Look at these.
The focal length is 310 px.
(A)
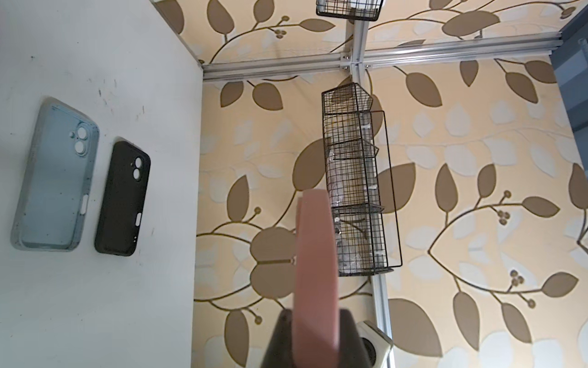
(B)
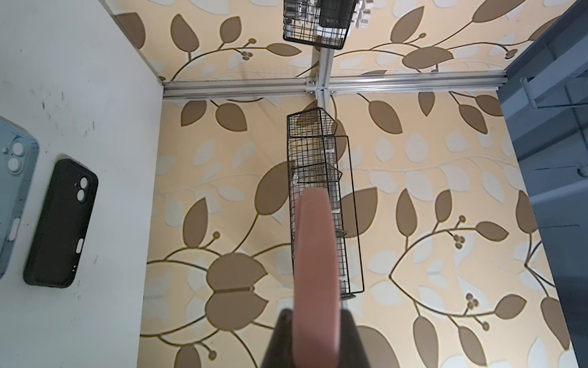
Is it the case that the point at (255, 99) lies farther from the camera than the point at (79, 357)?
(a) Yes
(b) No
(a) Yes
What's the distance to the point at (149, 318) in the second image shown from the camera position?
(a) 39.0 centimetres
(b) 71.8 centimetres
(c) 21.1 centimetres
(b) 71.8 centimetres
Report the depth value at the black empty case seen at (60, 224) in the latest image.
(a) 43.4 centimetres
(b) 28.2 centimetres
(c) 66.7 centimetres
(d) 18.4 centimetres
(a) 43.4 centimetres
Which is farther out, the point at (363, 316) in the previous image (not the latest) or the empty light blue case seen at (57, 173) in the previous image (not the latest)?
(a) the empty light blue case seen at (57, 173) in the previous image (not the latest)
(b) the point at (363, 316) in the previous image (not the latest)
(b) the point at (363, 316) in the previous image (not the latest)
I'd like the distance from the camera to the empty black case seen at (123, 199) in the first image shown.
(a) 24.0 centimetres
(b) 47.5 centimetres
(b) 47.5 centimetres
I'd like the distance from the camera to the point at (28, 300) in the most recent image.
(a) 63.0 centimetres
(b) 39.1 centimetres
(b) 39.1 centimetres
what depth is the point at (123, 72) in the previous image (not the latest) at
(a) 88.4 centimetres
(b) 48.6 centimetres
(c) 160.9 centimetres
(b) 48.6 centimetres
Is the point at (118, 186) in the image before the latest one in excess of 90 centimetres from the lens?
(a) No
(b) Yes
(a) No
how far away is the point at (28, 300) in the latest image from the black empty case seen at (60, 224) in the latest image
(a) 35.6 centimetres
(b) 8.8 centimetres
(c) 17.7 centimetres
(b) 8.8 centimetres
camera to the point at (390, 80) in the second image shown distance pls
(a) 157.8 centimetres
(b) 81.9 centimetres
(b) 81.9 centimetres
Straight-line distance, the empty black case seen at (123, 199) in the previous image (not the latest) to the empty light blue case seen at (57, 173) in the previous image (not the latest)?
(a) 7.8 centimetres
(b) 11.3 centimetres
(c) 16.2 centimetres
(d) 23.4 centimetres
(b) 11.3 centimetres
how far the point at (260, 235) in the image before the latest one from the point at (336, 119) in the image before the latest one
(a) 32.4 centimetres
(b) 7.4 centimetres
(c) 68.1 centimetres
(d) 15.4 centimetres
(a) 32.4 centimetres
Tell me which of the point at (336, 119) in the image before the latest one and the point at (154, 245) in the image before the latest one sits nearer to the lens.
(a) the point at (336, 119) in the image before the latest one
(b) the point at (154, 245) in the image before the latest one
(b) the point at (154, 245) in the image before the latest one
